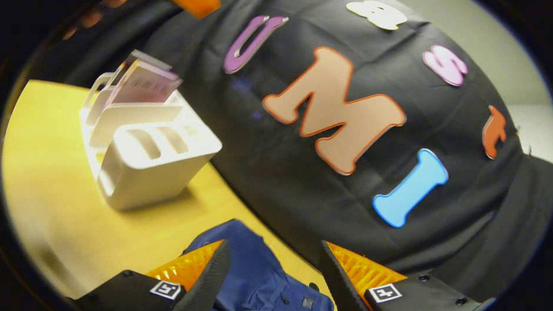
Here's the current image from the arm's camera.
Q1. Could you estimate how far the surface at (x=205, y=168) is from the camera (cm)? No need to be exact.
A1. 70 cm

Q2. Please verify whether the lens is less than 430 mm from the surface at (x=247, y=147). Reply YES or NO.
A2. NO

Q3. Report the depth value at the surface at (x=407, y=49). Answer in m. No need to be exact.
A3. 0.47 m

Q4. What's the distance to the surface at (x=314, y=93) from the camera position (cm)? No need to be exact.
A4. 56 cm

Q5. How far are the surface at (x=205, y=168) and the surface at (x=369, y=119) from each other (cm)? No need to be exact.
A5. 63 cm

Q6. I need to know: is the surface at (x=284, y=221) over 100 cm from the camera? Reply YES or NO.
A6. NO

